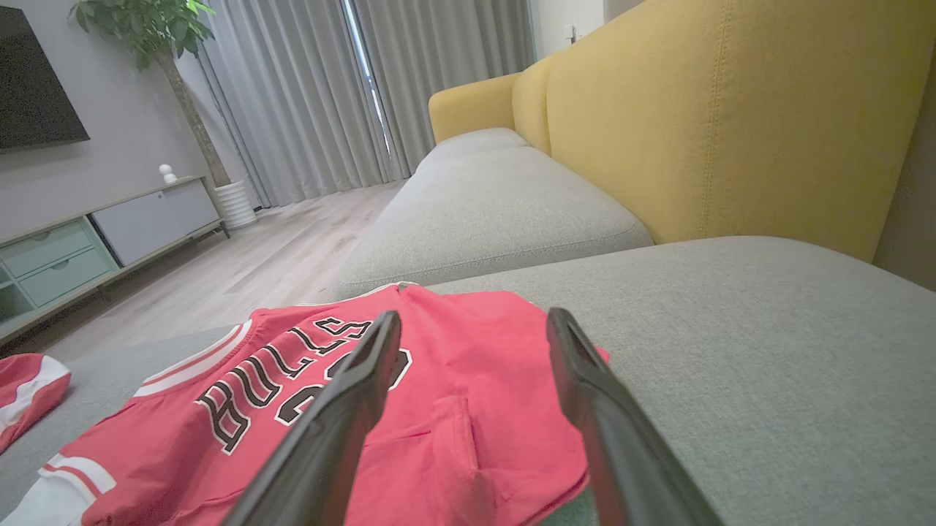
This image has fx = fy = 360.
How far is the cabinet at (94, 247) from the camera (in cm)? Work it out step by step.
Real size ≈ 35.8 cm
Edges: (77, 214), (111, 280)
Apparent size = sqrt((111 - 77)^2 + (280 - 214)^2) = 74 px
Depth = focal length * real size / apparent size = 360 * 35.8 / 74 = 174.2 cm
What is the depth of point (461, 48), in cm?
310.7
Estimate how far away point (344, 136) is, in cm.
345.7
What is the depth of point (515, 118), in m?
2.332
